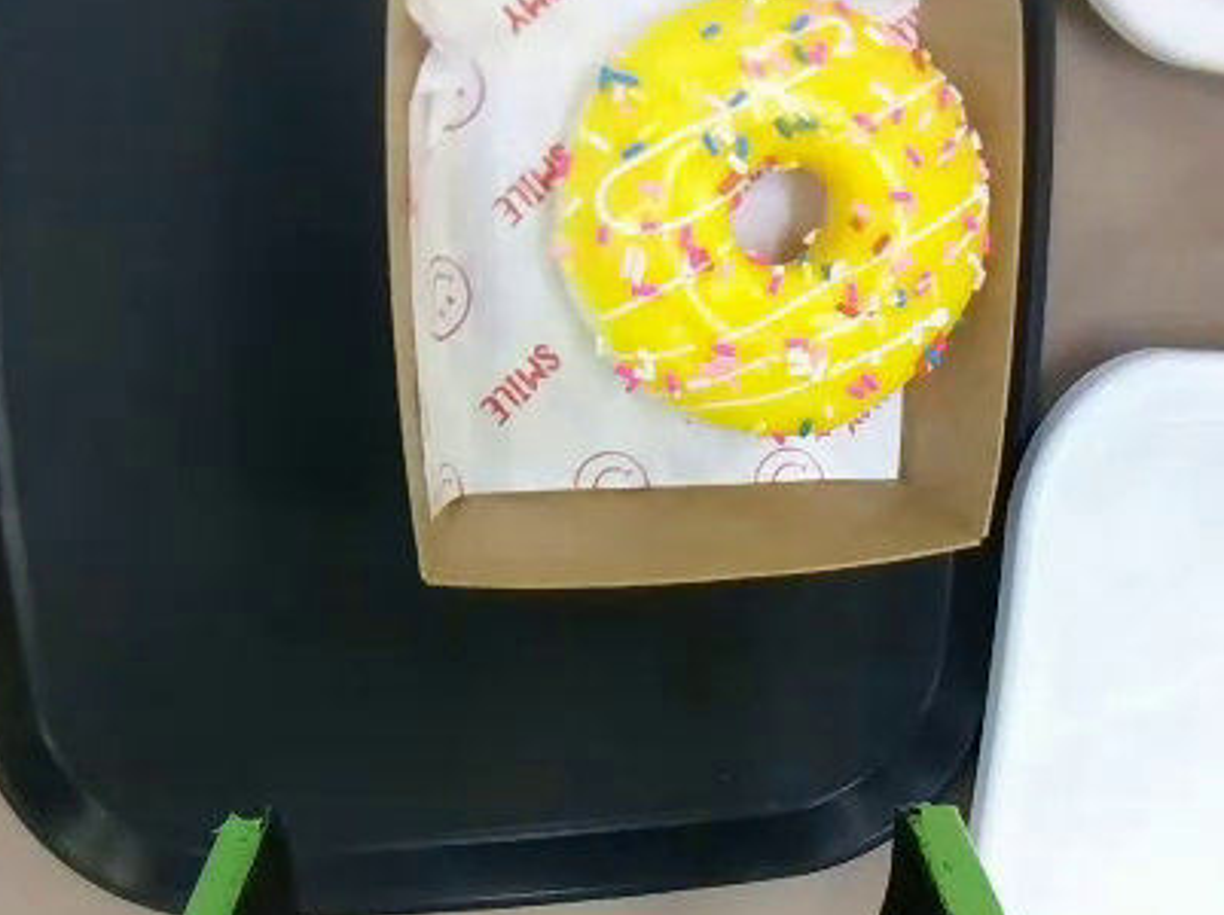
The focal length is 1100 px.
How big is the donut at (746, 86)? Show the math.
True size ~ 9.1 cm
Edges: (720, 426), (834, 1)
Apparent size = sqrt((834 - 720)**2 + (426 - 1)**2) = 440 px
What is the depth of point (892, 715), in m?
0.294
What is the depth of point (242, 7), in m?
0.215
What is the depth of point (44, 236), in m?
0.217
